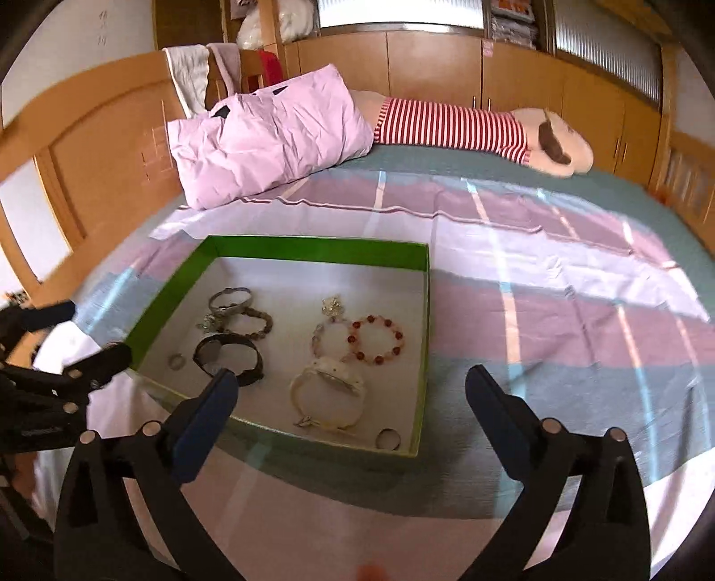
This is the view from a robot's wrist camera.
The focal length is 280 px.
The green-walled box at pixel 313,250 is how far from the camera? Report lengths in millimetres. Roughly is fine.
306 mm
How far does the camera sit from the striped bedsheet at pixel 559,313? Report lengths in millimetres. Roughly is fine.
273 mm
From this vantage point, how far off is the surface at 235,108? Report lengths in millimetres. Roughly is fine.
517 mm
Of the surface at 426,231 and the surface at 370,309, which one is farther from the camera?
the surface at 426,231
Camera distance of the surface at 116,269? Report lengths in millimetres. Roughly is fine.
415 mm
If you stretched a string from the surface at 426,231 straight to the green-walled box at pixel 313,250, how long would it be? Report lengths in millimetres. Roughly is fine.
205 mm
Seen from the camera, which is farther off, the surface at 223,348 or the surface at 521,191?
the surface at 521,191
